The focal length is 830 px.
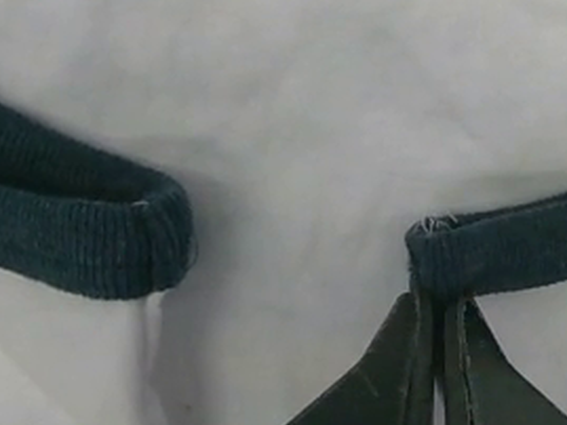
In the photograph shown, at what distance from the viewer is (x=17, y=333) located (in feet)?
0.58

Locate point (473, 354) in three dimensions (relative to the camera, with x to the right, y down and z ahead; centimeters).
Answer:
(2.5, 1.9, 10.9)

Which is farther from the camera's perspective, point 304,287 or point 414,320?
point 304,287

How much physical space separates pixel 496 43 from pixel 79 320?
0.10m

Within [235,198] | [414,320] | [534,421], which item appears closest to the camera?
[534,421]

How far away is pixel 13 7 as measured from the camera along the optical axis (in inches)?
6.58

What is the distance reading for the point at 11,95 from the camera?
17.0cm

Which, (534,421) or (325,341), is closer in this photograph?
(534,421)

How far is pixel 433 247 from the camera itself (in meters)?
0.15

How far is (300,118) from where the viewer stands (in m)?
0.16

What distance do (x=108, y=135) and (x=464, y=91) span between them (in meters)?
0.07

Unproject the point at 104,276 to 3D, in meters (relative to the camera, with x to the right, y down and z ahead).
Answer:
(-0.029, 0.011, 0.145)

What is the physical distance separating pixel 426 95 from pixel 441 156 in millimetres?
12

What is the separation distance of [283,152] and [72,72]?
0.139 feet

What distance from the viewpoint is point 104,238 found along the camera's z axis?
5.67 inches

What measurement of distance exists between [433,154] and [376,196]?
0.01 metres

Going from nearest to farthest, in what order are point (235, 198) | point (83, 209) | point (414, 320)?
1. point (414, 320)
2. point (83, 209)
3. point (235, 198)

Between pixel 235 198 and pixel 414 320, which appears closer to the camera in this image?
pixel 414 320

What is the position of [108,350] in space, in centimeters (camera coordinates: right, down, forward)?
(-3.4, 2.7, 17.4)

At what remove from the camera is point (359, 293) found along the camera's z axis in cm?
16.5

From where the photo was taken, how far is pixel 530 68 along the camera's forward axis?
6.07 inches

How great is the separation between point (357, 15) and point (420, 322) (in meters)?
0.06

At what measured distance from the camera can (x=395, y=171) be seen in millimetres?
161
